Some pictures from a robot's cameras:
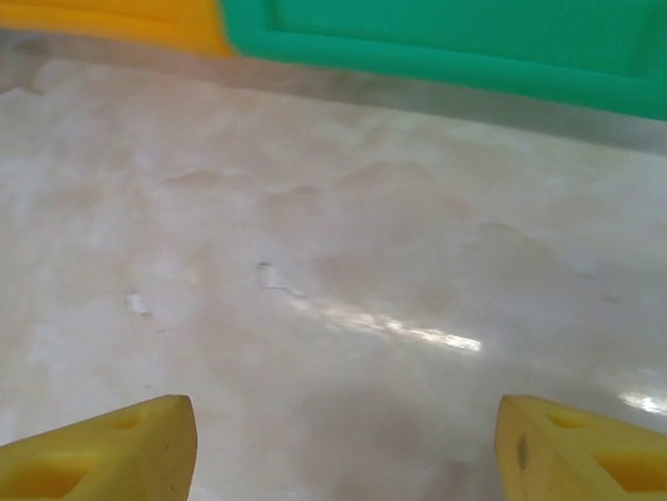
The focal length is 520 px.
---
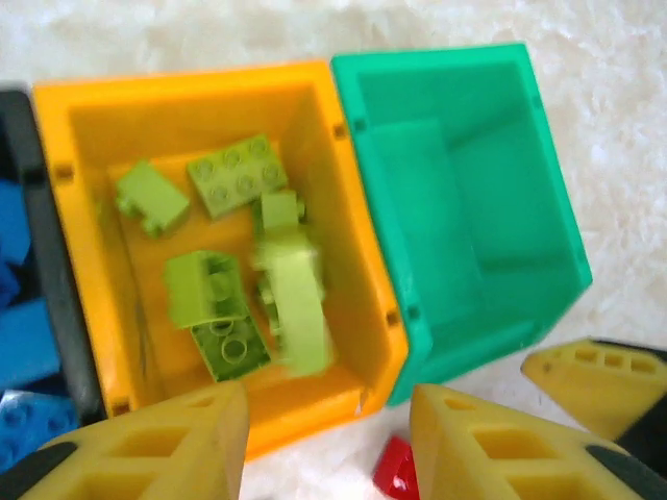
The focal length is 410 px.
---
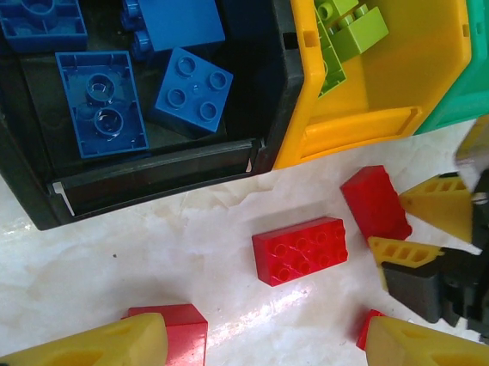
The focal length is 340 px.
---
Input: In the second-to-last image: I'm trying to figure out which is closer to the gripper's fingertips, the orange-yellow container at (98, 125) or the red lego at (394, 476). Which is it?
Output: orange-yellow container
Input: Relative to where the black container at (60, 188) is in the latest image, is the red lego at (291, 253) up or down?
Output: down
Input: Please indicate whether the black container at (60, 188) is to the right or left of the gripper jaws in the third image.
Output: left
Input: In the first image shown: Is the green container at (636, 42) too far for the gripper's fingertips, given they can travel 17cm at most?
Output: no
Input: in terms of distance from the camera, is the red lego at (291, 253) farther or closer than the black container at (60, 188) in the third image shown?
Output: farther
